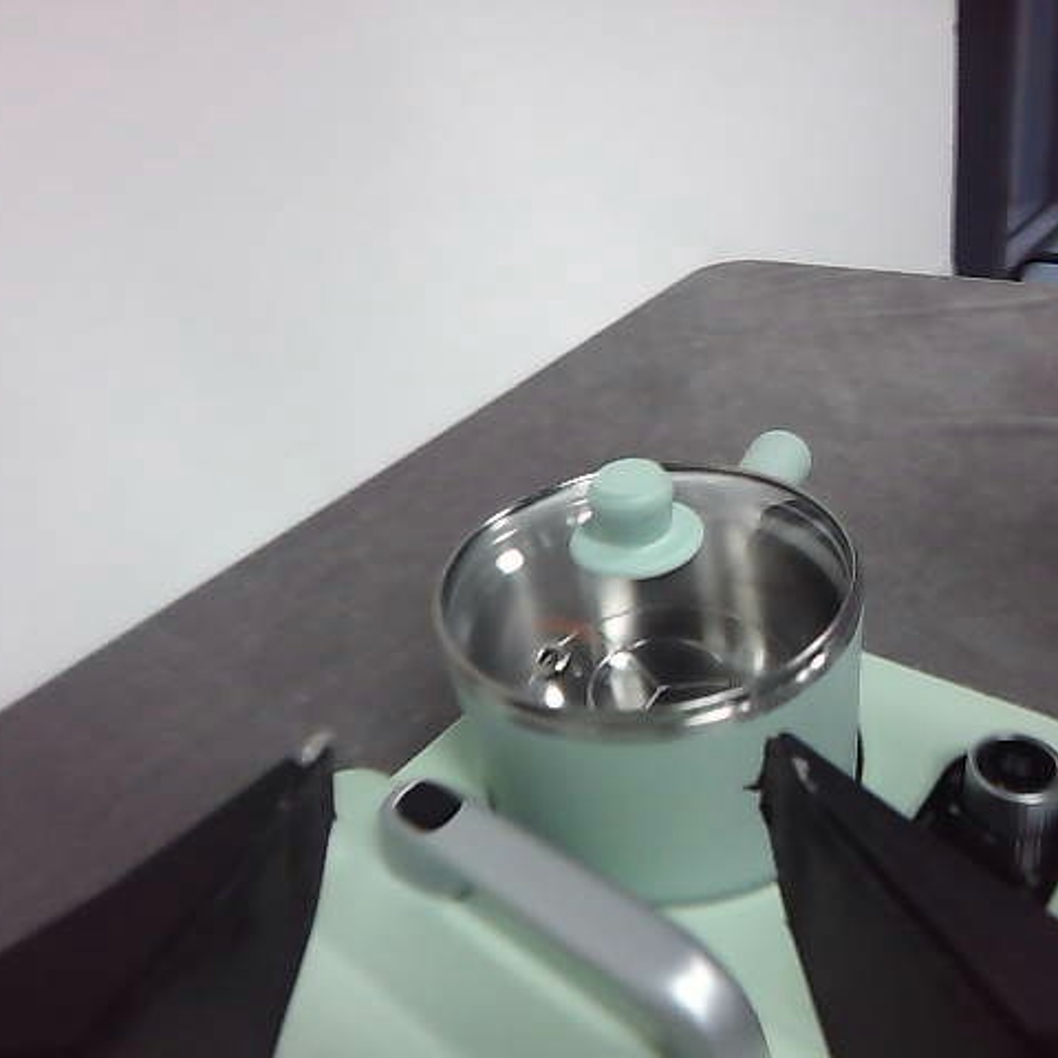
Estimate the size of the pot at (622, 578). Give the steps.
Real span: about 15.6 cm
Edges: (608, 466), (735, 890)
Apparent span = sqrt((735 - 608)^2 + (890 - 466)^2) = 443 px
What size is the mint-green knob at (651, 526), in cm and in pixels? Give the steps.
Real span: about 4.3 cm
Edges: (590, 505), (700, 543)
Apparent span = sqrt((700 - 590)^2 + (543 - 505)^2) = 116 px
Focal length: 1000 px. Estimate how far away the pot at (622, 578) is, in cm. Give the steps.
Depth = focal length * real span / apparent span = 1000 * 15.6 / 443 = 35.2 cm
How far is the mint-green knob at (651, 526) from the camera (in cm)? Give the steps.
Depth = focal length * real span / apparent span = 1000 * 4.3 / 116 = 37.1 cm
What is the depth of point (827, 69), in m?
1.167
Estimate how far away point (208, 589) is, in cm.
70.1
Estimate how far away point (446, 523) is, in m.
0.718
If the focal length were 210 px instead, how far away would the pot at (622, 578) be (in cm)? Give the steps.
Depth = focal length * real span / apparent span = 210 * 15.6 / 443 = 7.4 cm
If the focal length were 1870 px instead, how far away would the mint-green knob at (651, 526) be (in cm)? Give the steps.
Depth = focal length * real span / apparent span = 1870 * 4.3 / 116 = 69.3 cm
